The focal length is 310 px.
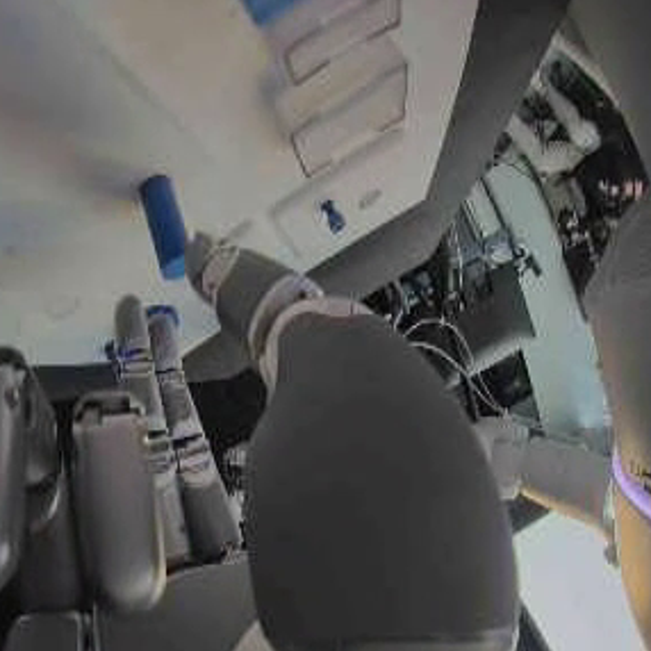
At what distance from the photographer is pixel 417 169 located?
0.296m

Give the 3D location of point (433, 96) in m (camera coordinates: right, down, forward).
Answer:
(0.084, -0.133, 0.203)

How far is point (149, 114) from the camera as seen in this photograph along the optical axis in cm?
10.6

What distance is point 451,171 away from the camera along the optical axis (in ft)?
1.152

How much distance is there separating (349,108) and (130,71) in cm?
10.5

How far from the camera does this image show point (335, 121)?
0.154 metres

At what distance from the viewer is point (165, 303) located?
25.4cm

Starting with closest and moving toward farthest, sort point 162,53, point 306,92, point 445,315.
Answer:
point 162,53 < point 306,92 < point 445,315

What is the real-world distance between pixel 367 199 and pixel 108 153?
22.9 centimetres

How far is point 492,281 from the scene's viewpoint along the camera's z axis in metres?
1.551

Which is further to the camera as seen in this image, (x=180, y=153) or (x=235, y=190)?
(x=235, y=190)

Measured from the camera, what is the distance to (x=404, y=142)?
0.238 meters

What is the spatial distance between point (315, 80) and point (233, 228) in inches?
4.48

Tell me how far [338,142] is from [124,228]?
0.128 metres

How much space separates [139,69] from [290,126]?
0.078 metres

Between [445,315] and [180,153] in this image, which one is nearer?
[180,153]

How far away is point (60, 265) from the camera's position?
0.132 metres

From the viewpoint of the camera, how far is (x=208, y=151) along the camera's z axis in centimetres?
14.3

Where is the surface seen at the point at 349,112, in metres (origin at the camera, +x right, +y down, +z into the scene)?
(0.016, -0.091, 0.154)

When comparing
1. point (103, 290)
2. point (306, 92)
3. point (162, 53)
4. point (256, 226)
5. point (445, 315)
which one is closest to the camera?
point (162, 53)

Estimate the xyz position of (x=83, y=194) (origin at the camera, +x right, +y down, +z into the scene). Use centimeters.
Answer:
(-11.0, -5.5, 11.1)

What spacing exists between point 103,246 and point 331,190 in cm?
16.8

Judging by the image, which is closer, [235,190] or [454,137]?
[235,190]
